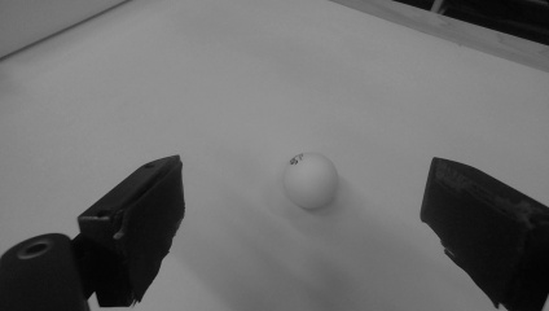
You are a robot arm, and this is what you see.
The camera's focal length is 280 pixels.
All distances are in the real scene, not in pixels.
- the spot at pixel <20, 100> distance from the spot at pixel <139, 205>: 328 mm
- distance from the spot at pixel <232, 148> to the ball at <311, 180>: 90 mm
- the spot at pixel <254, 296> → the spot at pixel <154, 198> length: 136 mm
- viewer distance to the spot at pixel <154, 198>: 72 mm
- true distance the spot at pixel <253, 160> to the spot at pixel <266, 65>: 130 mm
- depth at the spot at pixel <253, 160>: 243 mm
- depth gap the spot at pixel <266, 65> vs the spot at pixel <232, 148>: 68 mm
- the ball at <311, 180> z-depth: 188 mm
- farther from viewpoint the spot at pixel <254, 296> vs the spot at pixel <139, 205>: the spot at pixel <254, 296>
